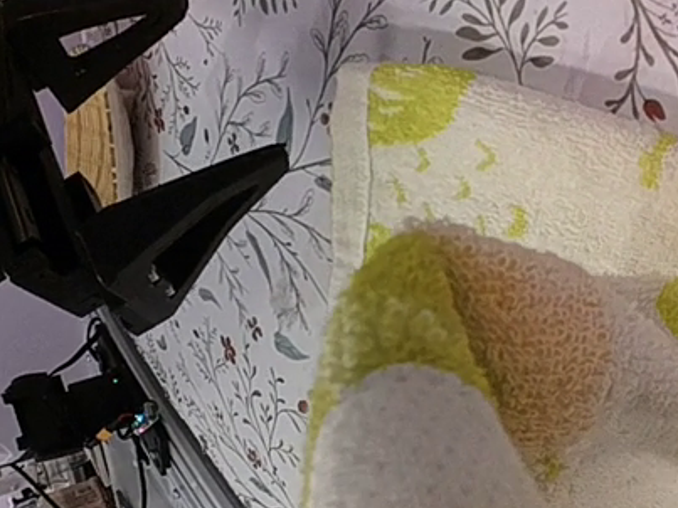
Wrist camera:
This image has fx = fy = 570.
Operator: How far away from the viewer does the spot at pixel column 381, row 101 sit in centimetres?
Robot: 18.1 cm
Operator: Could you tell me how far apart the spot at pixel column 391, row 34 and the spot at pixel column 248, row 199 really are in centimetres?
Robot: 7.8 cm
Operator: How far away does the spot at pixel column 658, row 244 sit from the point where this was shot in centimetres?
Robot: 12.3 cm
Operator: The spot at pixel column 656, row 68 is how far from the camera in centimetres?
Robot: 12.3 cm
Operator: When you look at this photo, can you tell me which of the two, the spot at pixel column 248, row 199 or the spot at pixel column 135, row 401, is positioned farther away from the camera that took it?
Robot: the spot at pixel column 135, row 401
Operator: Camera-wise, the spot at pixel column 318, row 192 or the spot at pixel column 391, row 34, which is closer?
Robot: the spot at pixel column 391, row 34
